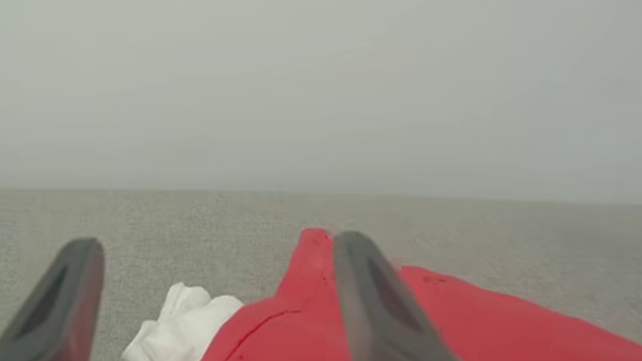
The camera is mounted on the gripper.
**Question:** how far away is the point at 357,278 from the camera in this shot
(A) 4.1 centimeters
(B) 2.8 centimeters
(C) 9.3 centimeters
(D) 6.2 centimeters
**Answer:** (C) 9.3 centimeters

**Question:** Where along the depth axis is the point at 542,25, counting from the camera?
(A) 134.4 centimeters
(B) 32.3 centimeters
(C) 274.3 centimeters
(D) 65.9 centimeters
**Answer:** (D) 65.9 centimeters

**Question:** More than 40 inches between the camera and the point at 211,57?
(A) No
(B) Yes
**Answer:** (A) No

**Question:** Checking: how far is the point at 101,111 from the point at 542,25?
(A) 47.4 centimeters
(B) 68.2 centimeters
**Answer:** (A) 47.4 centimeters

